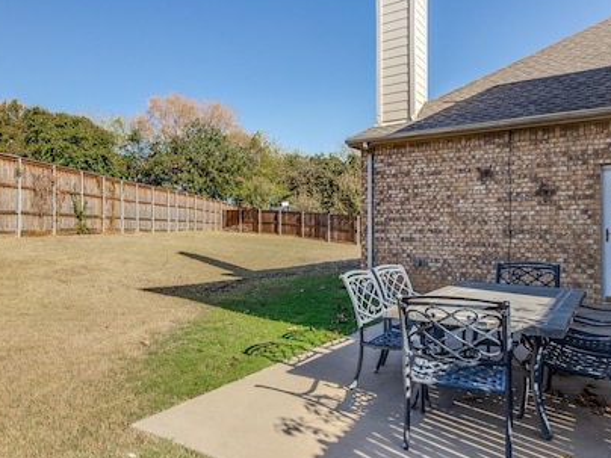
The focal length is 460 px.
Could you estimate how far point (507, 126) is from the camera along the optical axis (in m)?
8.17

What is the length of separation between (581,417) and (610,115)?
584 centimetres

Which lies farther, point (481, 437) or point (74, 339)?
point (74, 339)

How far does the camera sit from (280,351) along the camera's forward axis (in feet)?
16.2

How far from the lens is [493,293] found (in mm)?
4217

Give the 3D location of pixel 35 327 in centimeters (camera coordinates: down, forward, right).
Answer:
(126, 562, -346)

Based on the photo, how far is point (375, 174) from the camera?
952 cm

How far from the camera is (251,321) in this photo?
6.50 meters

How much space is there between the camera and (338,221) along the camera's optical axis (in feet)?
87.0

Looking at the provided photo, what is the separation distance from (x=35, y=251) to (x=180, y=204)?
465 inches

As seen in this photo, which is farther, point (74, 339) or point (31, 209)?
point (31, 209)

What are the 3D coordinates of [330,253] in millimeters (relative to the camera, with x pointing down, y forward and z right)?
(1043, 19920, 1015)

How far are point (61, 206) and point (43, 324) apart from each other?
10.4 m

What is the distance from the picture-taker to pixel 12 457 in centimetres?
256

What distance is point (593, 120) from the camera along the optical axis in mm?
7668

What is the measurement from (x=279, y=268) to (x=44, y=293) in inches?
288

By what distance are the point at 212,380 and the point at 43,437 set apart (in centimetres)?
145

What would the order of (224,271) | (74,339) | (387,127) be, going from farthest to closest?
(224,271) > (387,127) > (74,339)

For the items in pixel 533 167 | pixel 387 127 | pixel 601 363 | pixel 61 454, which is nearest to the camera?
pixel 61 454

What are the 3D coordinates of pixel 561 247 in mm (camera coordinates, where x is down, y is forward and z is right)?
(298, 7844, 4135)

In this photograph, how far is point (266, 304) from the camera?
7.93 meters

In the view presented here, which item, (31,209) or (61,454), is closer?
(61,454)

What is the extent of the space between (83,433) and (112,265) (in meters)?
8.63
